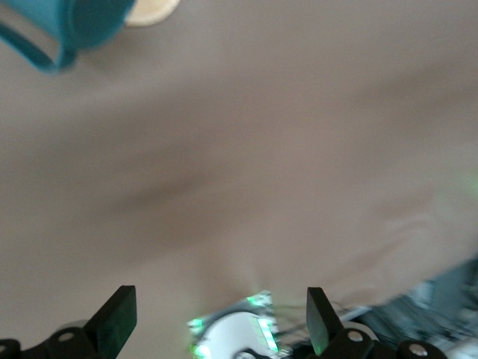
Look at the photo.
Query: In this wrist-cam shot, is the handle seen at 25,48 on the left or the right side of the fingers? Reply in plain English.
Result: The handle seen at 25,48 is positioned to the gripper's left.
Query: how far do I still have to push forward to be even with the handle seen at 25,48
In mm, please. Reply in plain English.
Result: The axial distance from the jaws to the handle seen at 25,48 is 197 mm.
